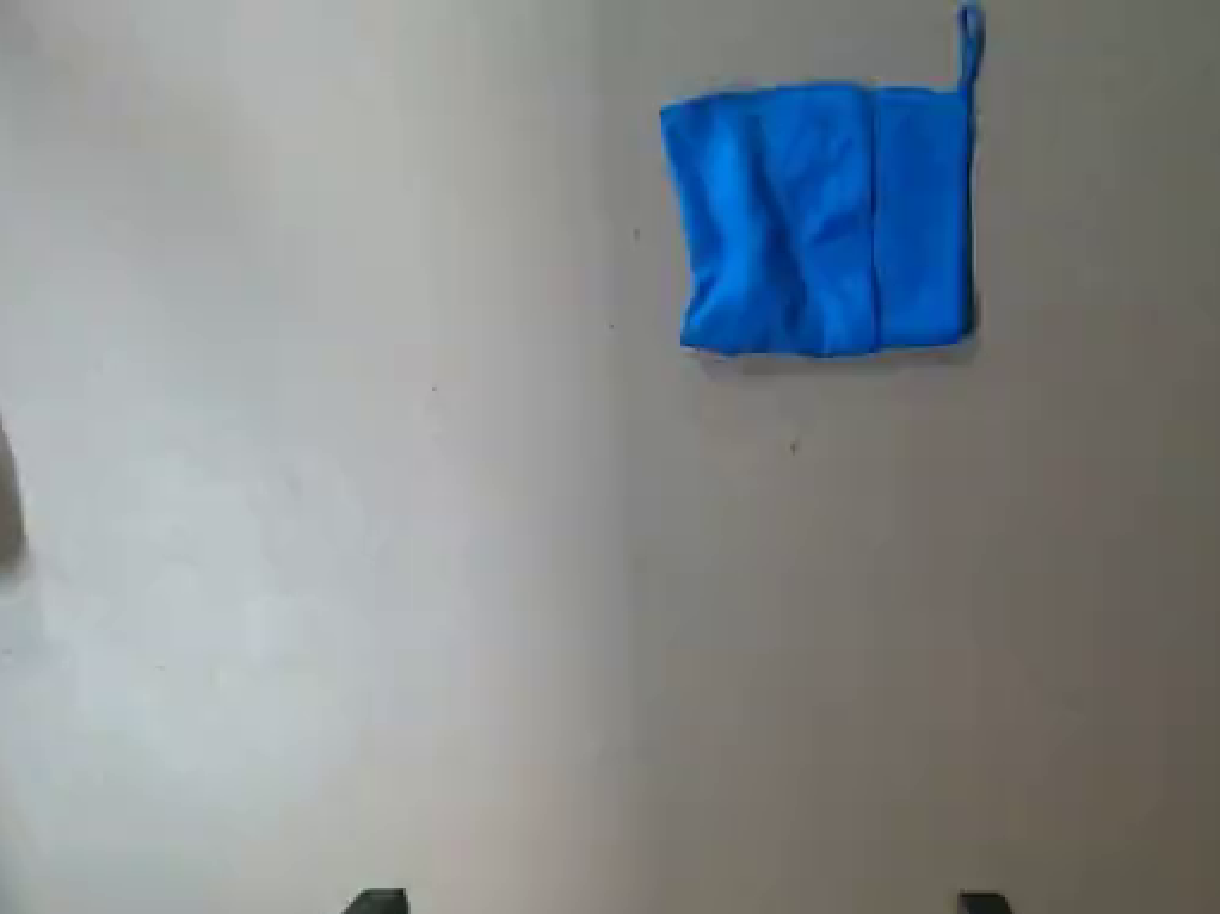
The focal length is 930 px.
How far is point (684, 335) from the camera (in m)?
0.545
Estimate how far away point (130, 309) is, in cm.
56.3
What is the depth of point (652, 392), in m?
0.568
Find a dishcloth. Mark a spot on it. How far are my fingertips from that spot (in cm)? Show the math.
Where the fingertips would meet: at (690, 900), depth: about 15.6 cm
Dishcloth: at (812, 215), depth: about 53.4 cm
Ahead = object depth - fingertip depth = 53.4 - 15.6 = 37.8 cm
Right of the fingertips: about 5.0 cm
Down from the fingertips: about -26.4 cm
Total distance = sqrt(ahead^2 + right^2 + down^2) = sqrt(37.8^2 + 5.0^2 + (-26.4)^2) = 46.4 cm
